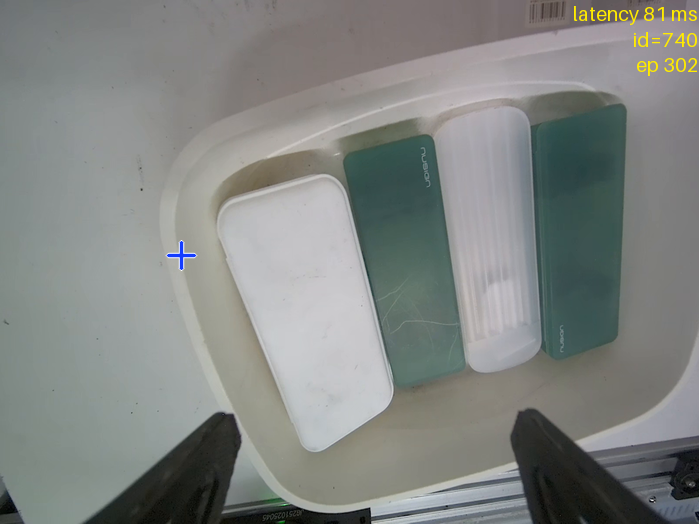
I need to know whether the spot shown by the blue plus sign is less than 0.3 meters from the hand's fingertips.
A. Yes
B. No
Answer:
A
